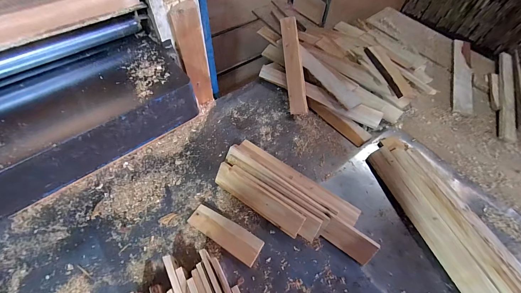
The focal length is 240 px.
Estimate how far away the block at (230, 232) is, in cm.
64.0
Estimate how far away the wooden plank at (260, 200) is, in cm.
66.9
